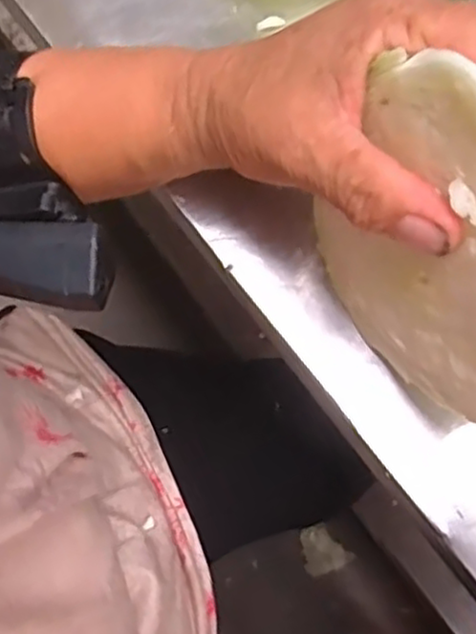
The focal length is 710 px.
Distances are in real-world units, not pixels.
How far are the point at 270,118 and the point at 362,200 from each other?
4.3 cm

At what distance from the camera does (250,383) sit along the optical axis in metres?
0.60

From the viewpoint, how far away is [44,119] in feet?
0.90

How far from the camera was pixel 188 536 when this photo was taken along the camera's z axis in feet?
1.57

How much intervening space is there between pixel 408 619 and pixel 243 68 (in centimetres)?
90.2

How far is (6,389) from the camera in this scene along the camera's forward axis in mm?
353

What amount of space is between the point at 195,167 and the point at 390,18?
0.10 metres

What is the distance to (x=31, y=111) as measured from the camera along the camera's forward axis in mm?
270

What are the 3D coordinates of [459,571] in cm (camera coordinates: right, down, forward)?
(8.6, 9.9, 28.0)

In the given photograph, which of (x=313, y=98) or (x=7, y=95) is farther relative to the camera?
(x=7, y=95)

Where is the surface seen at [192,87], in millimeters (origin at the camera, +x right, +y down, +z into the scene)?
(-17, -84, 258)

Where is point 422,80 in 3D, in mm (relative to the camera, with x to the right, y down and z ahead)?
(54, -69, 208)

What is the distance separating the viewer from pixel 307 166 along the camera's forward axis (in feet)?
0.75

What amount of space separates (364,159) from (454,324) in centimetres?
6.1

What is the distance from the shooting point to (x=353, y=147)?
0.733 ft

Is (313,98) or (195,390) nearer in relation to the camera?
(313,98)

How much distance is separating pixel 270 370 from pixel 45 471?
0.952 ft

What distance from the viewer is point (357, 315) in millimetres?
291

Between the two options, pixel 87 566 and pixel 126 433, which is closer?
pixel 87 566

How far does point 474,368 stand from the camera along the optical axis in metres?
0.23

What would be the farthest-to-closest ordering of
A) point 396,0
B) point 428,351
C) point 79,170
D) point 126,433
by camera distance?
point 126,433 > point 79,170 > point 428,351 > point 396,0

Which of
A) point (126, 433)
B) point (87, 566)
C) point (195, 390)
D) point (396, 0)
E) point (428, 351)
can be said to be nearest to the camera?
point (396, 0)

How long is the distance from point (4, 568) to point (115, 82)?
0.666 feet
